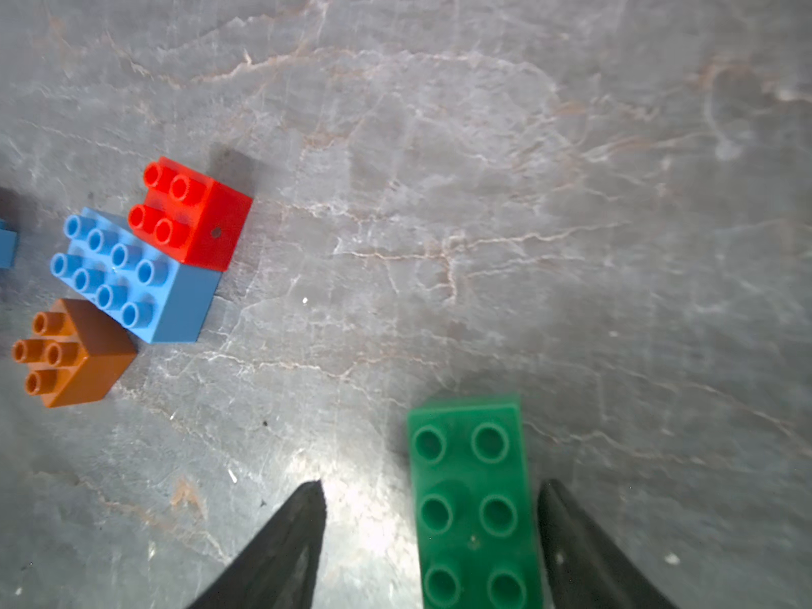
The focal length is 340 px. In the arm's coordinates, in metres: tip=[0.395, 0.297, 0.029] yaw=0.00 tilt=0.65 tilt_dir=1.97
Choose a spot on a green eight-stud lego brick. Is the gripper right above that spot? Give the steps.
Green eight-stud lego brick: at (467, 455)
Going straight down, the gripper lands at: (431, 498)
Error right in the image: about 0.012 m
Error up in the image: about 0.014 m
Image right, in the arm's axes = (cos(yaw), sin(yaw)) = (cos(0.00), sin(0.00)) = (1.000, 0.000)
Image up, in the arm's axes = (-sin(yaw), cos(yaw)) = (0.000, 1.000)
Move = error right * image right + error up * image up = 0.012 * (1.000, 0.000) + 0.014 * (0.000, 1.000) = (0.012, 0.014) m
New position = tip + move = (0.395, 0.297) + (0.012, 0.014) = (0.407, 0.311) m
Length of the move = sqrt(0.012^2 + 0.014^2) = 0.018 m
Lined up (within 0.02 m)? 0.018 < 0.02, so yes
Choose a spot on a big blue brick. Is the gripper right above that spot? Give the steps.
Big blue brick: at (156, 293)
Going straight down, the gripper lands at: (431, 498)
Error right in the image: about -0.110 m
Error up in the image: about 0.058 m
Image right, in the arm's axes = (cos(yaw), sin(yaw)) = (cos(0.00), sin(0.00)) = (1.000, 0.000)
Image up, in the arm's axes = (-sin(yaw), cos(yaw)) = (0.000, 1.000)
Move = error right * image right + error up * image up = -0.110 * (1.000, 0.000) + 0.058 * (0.000, 1.000) = (-0.110, 0.058) m
New position = tip + move = (0.395, 0.297) + (-0.110, 0.058) = (0.285, 0.355) m
Length of the move = sqrt((-0.110)^2 + 0.058^2) = 0.124 m
Lined up (within 0.02 m)? 0.124 >= 0.02, so no
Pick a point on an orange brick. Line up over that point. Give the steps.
Orange brick: at (78, 353)
Going straight down, the gripper lands at: (431, 498)
Error right in the image: about -0.152 m
Error up in the image: about 0.036 m
Image right, in the arm's axes = (cos(yaw), sin(yaw)) = (cos(0.00), sin(0.00)) = (1.000, 0.000)
Image up, in the arm's axes = (-sin(yaw), cos(yaw)) = (0.000, 1.000)
Move = error right * image right + error up * image up = -0.152 * (1.000, 0.000) + 0.036 * (0.000, 1.000) = (-0.152, 0.036) m
New position = tip + move = (0.395, 0.297) + (-0.152, 0.036) = (0.243, 0.333) m
Length of the move = sqrt((-0.152)^2 + 0.036^2) = 0.156 m
Lined up before the move (within 0.02 m)? 0.156 >= 0.02, so no
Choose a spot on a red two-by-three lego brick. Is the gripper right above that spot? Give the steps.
Red two-by-three lego brick: at (190, 216)
Going straight down, the gripper lands at: (431, 498)
Error right in the image: about -0.095 m
Error up in the image: about 0.085 m
Image right, in the arm's axes = (cos(yaw), sin(yaw)) = (cos(0.00), sin(0.00)) = (1.000, 0.000)
Image up, in the arm's axes = (-sin(yaw), cos(yaw)) = (0.000, 1.000)
Move = error right * image right + error up * image up = -0.095 * (1.000, 0.000) + 0.085 * (0.000, 1.000) = (-0.095, 0.085) m
New position = tip + move = (0.395, 0.297) + (-0.095, 0.085) = (0.300, 0.382) m
Length of the move = sqrt((-0.095)^2 + 0.085^2) = 0.127 m
Lined up (within 0.02 m)? 0.127 >= 0.02, so no
